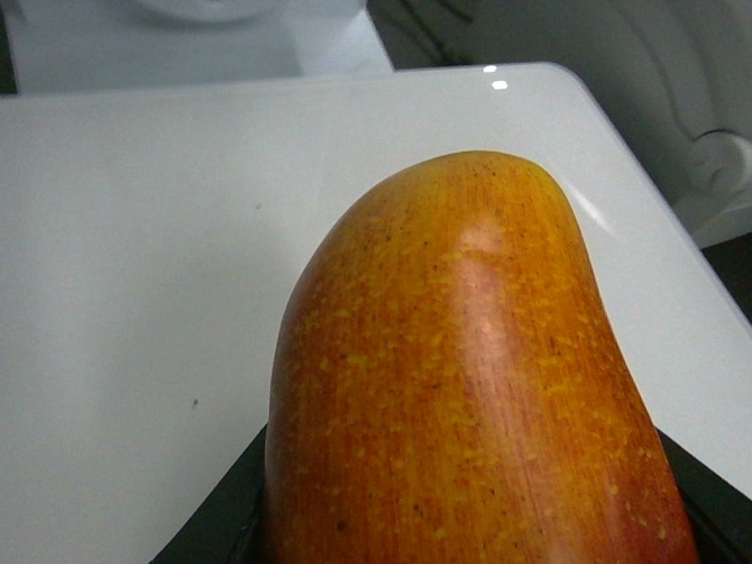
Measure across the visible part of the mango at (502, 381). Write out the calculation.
Physical size ~ 4.8 cm
Edge pixels: (272, 381), (632, 381)
Size in pixels = 632 - 272 = 360 px
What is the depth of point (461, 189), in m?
0.074
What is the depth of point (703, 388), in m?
0.200
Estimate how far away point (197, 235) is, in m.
0.180
